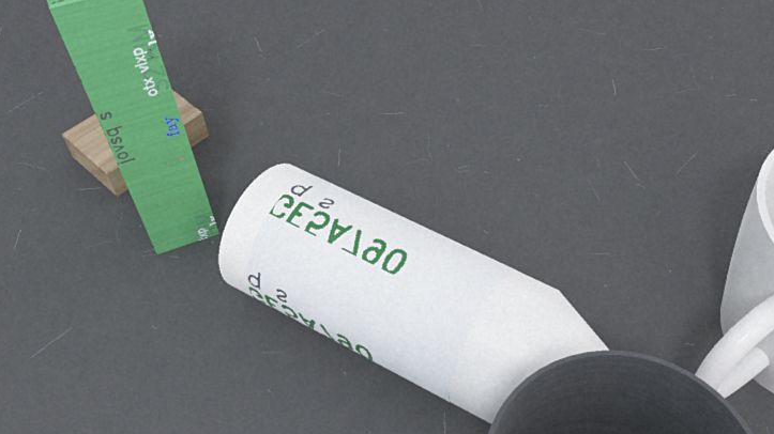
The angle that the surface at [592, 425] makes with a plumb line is 2 deg.
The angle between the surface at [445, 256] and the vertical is 72 deg.
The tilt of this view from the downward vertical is 38 deg.
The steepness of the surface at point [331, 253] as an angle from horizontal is 24 deg.
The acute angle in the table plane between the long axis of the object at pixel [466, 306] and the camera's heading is 55 deg.
